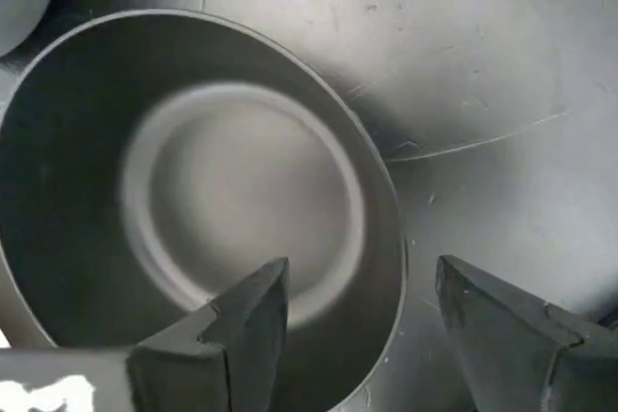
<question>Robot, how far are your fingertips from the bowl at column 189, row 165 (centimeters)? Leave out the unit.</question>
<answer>12.9</answer>
